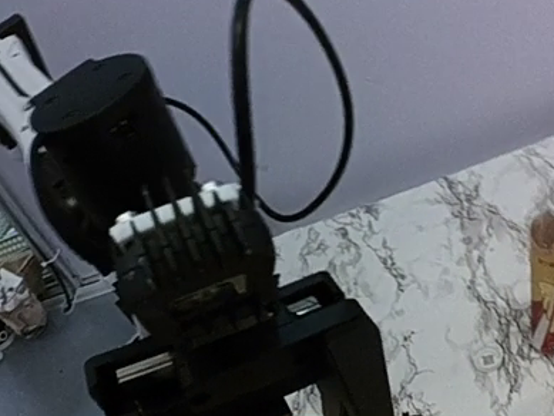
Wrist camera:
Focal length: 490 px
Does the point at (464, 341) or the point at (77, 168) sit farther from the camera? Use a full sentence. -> Of the point at (464, 341) and the point at (77, 168), the more remote from the camera is the point at (464, 341).
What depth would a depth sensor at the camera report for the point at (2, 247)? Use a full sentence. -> The point at (2, 247) lies at roughly 92.0 cm from the camera.
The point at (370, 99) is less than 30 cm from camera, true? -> No.
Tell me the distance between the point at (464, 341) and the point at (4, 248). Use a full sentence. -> The segment joining the point at (464, 341) and the point at (4, 248) has a length of 87.3 cm.
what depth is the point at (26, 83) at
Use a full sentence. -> Seen from the camera, the point at (26, 83) lies at a depth of 33.5 cm.
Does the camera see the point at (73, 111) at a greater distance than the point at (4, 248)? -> No.
